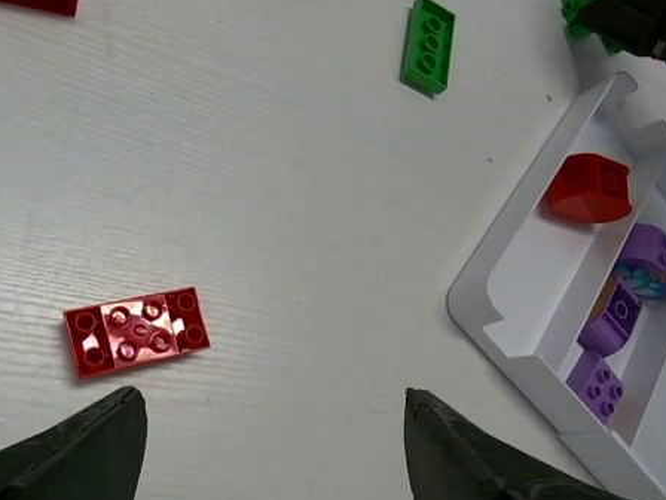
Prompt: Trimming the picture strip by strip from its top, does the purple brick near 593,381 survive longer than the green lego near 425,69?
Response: yes

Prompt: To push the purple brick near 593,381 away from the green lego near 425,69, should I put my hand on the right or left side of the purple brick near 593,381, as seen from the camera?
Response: left

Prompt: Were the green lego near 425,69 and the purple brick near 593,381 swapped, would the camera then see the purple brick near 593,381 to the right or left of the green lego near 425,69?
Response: left

